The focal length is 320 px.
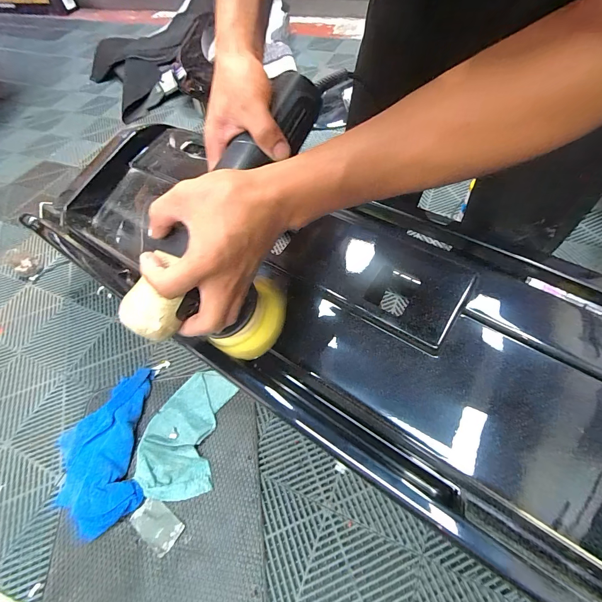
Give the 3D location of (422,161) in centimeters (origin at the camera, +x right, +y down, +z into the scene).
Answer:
(8.4, -9.6, 22.2)

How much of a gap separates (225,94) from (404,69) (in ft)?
0.841

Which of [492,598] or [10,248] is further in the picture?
[10,248]

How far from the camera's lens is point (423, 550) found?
25.33 inches

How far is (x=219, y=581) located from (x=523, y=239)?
0.809m

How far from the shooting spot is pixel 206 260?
0.238 m

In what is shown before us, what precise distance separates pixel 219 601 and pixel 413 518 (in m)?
0.410

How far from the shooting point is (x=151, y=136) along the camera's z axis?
683 millimetres

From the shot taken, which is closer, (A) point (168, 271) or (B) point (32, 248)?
(A) point (168, 271)

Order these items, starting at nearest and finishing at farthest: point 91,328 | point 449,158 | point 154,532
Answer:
point 449,158 → point 154,532 → point 91,328

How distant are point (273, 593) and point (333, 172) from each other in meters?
0.759

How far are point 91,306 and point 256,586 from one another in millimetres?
887

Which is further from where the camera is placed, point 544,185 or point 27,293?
point 27,293

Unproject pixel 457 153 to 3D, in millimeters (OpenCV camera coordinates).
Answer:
(103, -97, 213)

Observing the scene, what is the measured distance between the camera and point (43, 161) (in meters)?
1.503

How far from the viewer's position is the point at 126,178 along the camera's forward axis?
655mm

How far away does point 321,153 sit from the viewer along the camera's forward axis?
24.5 centimetres

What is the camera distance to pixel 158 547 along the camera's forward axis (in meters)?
0.666

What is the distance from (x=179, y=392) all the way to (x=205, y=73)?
151.8cm

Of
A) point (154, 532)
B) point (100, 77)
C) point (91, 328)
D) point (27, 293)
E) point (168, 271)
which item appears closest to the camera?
point (168, 271)

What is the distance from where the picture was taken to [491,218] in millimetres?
480

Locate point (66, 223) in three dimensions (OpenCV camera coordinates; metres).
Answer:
(-0.419, -0.139, 0.579)

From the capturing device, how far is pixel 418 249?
47.6cm
